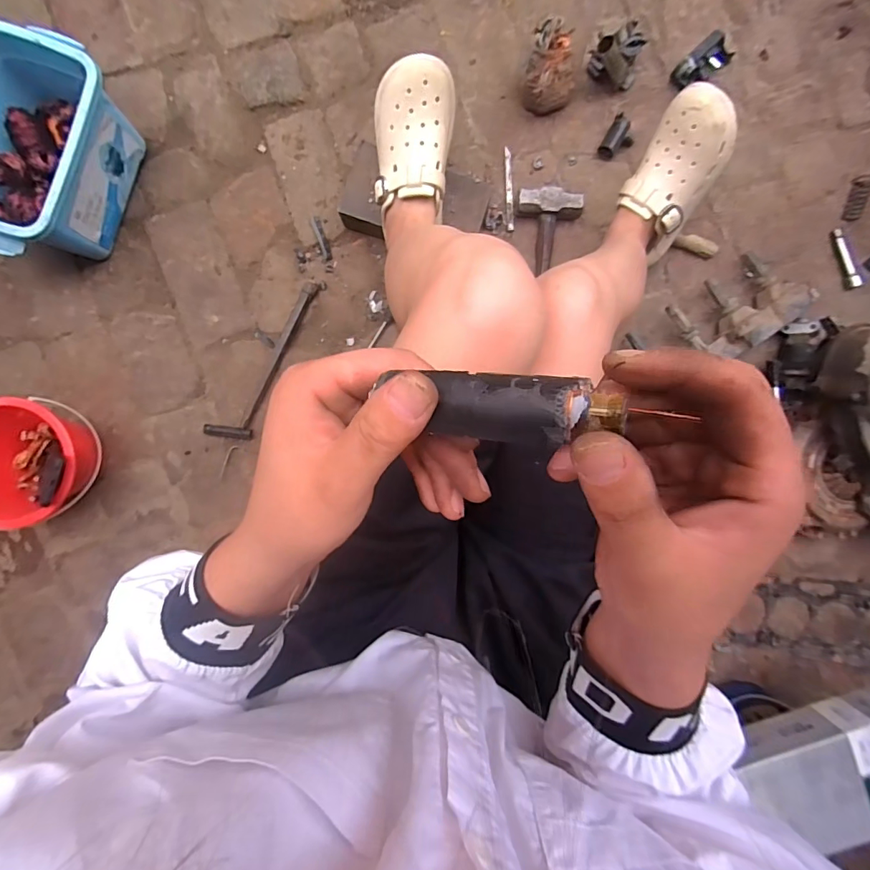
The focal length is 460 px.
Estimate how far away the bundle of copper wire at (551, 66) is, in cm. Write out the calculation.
Edge pixels: (560, 16), (538, 115)
Physical size ≈ 16.0 cm
Size in pixels = sqrt((560 - 538)^2 + (115 - 16)^2) = 101 px
Depth = focal length * physical size / size in pixels = 460 * 16.0 / 101 = 72.9 cm
